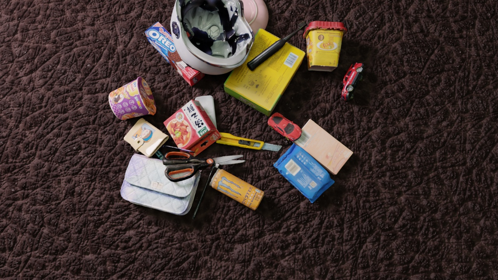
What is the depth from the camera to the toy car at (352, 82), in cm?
105.3
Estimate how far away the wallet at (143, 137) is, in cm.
100.9
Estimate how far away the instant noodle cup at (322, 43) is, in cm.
104.7
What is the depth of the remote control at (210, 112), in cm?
104.2
